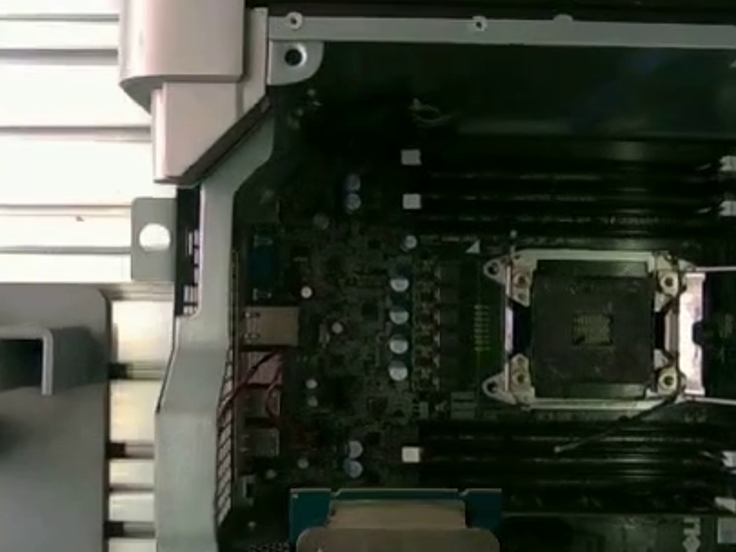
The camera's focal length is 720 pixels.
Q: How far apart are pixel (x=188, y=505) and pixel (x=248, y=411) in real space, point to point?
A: Approx. 13.3 cm.
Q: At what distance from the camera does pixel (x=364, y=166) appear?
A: Approx. 33.9 cm.
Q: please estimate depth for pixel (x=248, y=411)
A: Approx. 32.1 cm.
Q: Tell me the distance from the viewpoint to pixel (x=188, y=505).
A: Approx. 18.9 cm.
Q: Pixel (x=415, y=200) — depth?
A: Approx. 32.5 cm.
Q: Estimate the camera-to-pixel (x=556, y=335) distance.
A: Approx. 34.1 cm.
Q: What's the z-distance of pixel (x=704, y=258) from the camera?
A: Approx. 34.6 cm.
